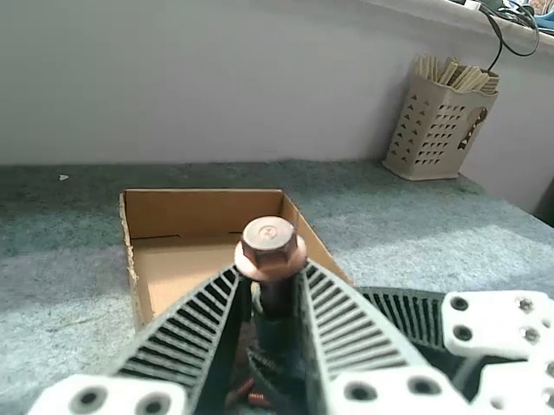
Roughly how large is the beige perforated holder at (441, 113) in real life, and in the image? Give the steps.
Physical span ~ 15.0 cm
Edges: (422, 179), (454, 89)
Span in the image = sqrt((454 - 422)**2 + (179 - 89)**2) = 96 px
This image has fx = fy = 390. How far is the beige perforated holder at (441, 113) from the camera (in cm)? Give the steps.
Depth = focal length * physical span / span in the image = 390 * 15.0 / 96 = 60.9 cm
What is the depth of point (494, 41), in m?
0.68
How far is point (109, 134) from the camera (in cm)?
45.7
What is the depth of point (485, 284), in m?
0.44
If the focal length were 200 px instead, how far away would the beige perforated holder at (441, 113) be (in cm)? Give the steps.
Depth = focal length * physical span / span in the image = 200 * 15.0 / 96 = 31.2 cm
